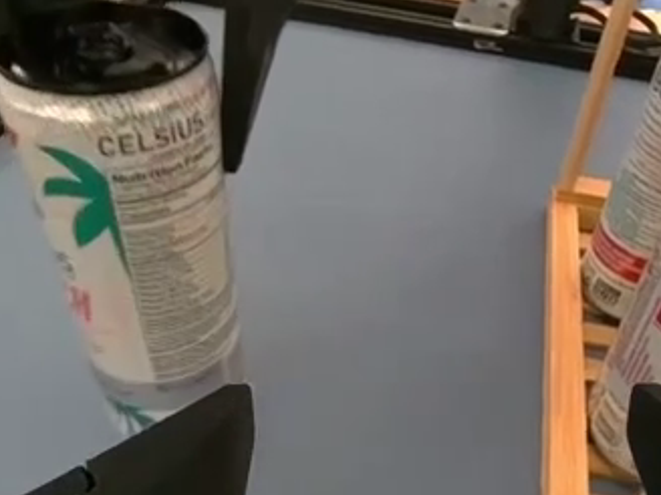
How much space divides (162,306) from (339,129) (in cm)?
33.9

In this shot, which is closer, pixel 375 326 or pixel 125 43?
pixel 125 43

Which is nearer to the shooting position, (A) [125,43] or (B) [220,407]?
(B) [220,407]

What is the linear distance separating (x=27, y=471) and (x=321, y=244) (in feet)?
0.674

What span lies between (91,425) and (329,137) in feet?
0.943

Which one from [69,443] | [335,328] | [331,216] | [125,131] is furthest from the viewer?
[331,216]

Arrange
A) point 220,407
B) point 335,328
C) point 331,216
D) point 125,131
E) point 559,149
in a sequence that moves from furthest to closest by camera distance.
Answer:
point 559,149 > point 331,216 > point 335,328 > point 125,131 > point 220,407

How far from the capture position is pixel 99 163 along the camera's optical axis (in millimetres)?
172

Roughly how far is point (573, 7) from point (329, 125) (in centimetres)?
29.1

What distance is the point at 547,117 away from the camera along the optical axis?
55.4 cm

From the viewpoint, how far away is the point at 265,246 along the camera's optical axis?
1.343 feet

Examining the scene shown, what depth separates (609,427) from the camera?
272mm

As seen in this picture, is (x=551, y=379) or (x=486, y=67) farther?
(x=486, y=67)

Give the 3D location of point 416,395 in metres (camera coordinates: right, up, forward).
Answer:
(0.043, -0.075, 0.323)

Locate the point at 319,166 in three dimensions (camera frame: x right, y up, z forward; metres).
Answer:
(-0.007, 0.058, 0.481)

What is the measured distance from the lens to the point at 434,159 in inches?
19.49

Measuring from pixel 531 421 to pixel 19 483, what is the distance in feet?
0.772

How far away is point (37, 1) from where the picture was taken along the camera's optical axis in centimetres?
18.8

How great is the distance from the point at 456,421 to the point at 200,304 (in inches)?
6.13

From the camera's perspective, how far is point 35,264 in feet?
1.274

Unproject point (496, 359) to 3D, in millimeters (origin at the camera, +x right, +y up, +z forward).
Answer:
(90, -61, 344)

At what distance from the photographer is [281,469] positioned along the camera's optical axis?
11.35 inches

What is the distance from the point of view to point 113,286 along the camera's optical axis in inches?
7.85
